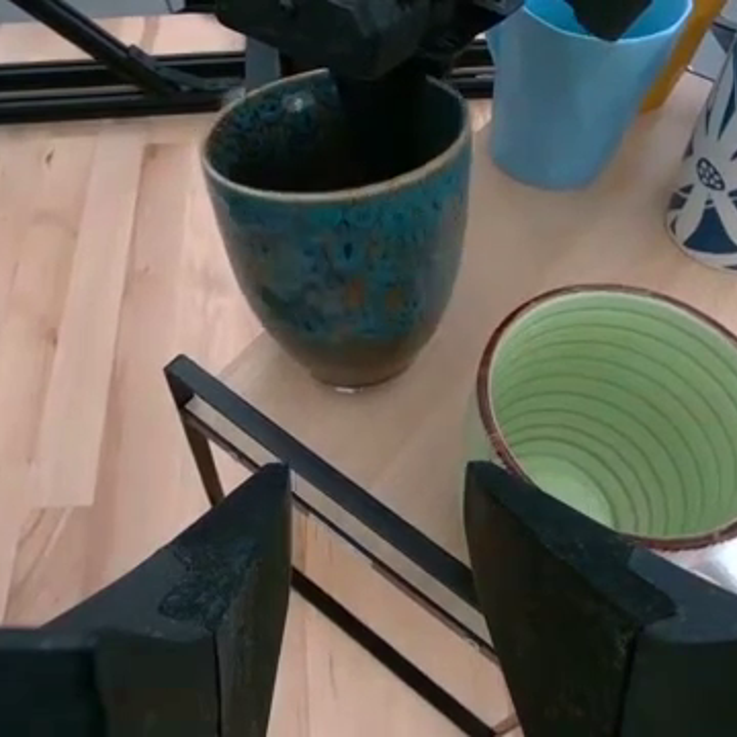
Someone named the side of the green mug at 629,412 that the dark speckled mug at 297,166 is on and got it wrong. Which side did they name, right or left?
Right
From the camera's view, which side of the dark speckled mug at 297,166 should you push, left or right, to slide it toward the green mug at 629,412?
Left
